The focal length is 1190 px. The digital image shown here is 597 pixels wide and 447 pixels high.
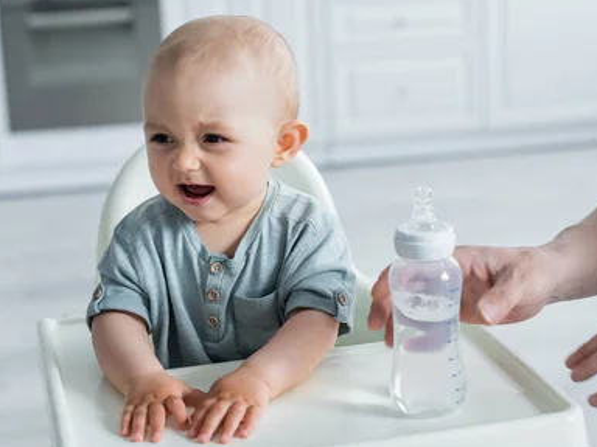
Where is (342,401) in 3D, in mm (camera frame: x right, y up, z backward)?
(40, -159, -1070)

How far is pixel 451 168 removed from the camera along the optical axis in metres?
4.55

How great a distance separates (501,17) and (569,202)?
1038mm

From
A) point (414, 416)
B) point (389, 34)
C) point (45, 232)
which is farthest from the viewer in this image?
point (389, 34)

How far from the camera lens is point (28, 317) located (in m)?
3.09

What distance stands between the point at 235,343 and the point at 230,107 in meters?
0.27

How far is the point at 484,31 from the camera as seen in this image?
469 cm

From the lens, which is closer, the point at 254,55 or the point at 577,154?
the point at 254,55

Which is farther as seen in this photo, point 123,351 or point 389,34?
point 389,34

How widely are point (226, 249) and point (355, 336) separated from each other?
0.80 ft

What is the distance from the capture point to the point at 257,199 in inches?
47.5

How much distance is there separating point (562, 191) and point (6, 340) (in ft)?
6.71

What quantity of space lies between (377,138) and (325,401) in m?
3.66

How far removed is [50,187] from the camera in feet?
14.7

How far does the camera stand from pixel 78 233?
12.7 ft

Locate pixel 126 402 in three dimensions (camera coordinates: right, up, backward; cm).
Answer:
(-15, -16, -107)

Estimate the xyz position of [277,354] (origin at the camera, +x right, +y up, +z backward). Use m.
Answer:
(-0.02, -0.12, -1.10)

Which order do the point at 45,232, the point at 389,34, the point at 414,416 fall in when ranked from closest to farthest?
the point at 414,416 < the point at 45,232 < the point at 389,34

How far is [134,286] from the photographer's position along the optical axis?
1.20m

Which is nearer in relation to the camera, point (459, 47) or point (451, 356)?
point (451, 356)

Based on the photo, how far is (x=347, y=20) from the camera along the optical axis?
4.59 metres

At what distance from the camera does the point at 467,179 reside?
172 inches

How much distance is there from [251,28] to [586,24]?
12.7 feet
